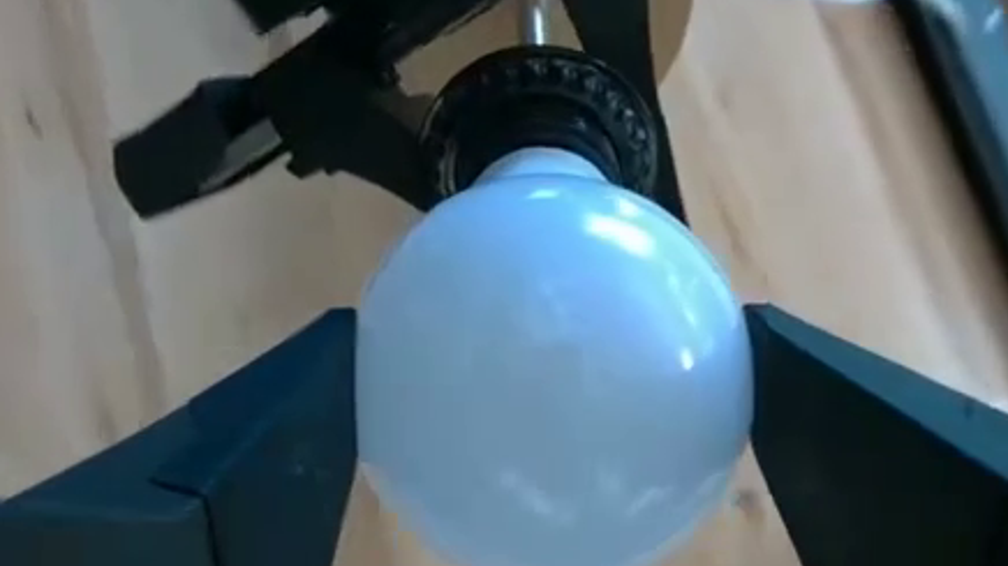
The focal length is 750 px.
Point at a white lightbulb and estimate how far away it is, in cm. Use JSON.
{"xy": [556, 370], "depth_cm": 9.2}
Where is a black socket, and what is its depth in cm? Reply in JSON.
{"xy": [468, 116], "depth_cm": 17.1}
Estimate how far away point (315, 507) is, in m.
0.08
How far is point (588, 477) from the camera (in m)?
0.09
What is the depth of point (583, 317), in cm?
9.2
